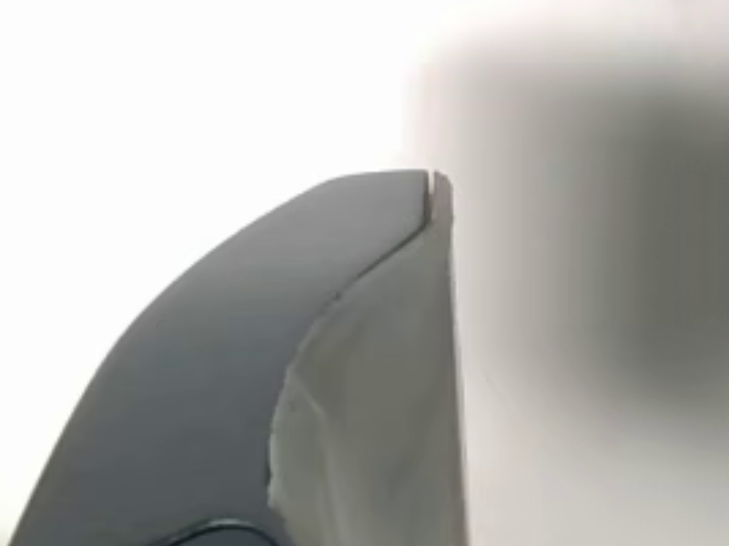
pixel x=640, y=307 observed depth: 0.274 metres
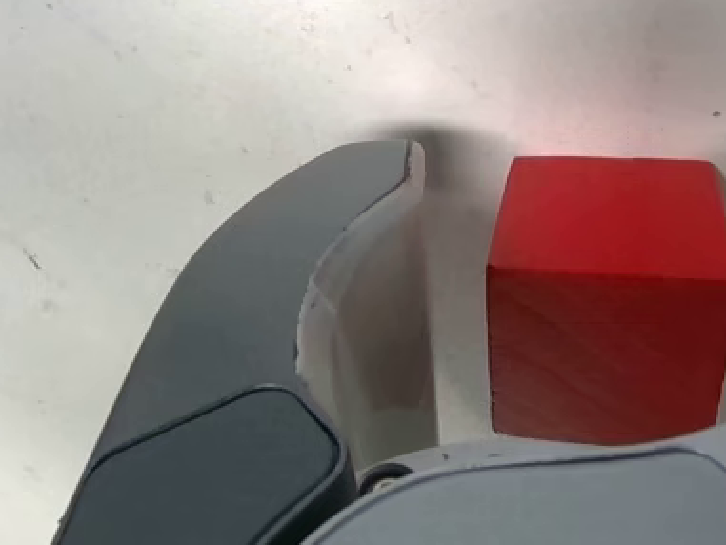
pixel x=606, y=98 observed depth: 0.139 metres
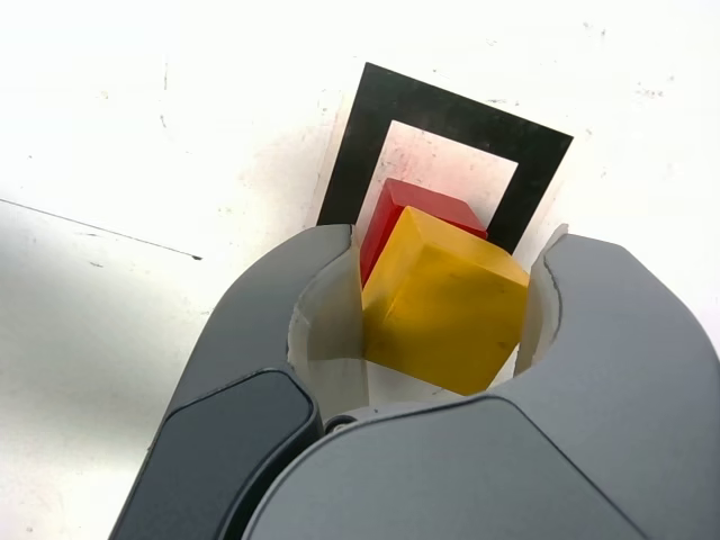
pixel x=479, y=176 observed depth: 0.202 metres
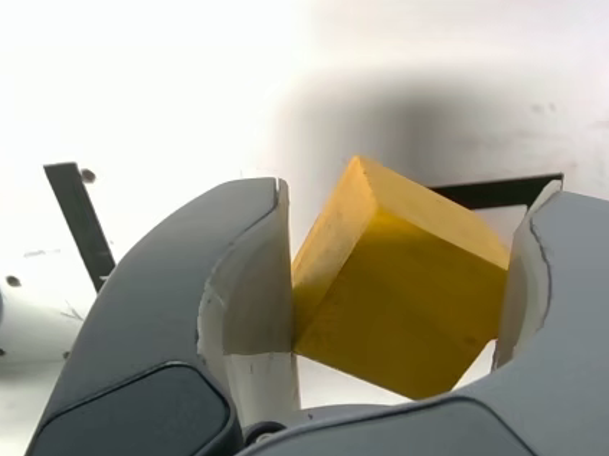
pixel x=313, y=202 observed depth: 0.325 metres
